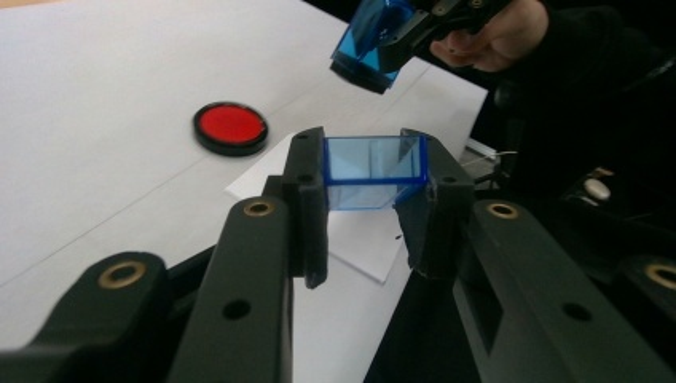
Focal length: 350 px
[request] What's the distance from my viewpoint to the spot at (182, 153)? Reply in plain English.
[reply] From the viewpoint of this photo, the spot at (182, 153) is 0.297 m away.
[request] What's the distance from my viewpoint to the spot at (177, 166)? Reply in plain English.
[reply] From the viewpoint of this photo, the spot at (177, 166) is 0.285 m away.
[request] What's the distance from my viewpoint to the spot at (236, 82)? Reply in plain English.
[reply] From the viewpoint of this photo, the spot at (236, 82) is 0.395 m away.
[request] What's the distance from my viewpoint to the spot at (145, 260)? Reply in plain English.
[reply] From the viewpoint of this photo, the spot at (145, 260) is 0.064 m away.
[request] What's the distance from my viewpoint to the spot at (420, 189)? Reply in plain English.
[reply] From the viewpoint of this photo, the spot at (420, 189) is 0.100 m away.
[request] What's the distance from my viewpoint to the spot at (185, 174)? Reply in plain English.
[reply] From the viewpoint of this photo, the spot at (185, 174) is 0.282 m away.
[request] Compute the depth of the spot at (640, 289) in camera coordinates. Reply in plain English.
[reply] The depth at the spot at (640, 289) is 0.060 m.
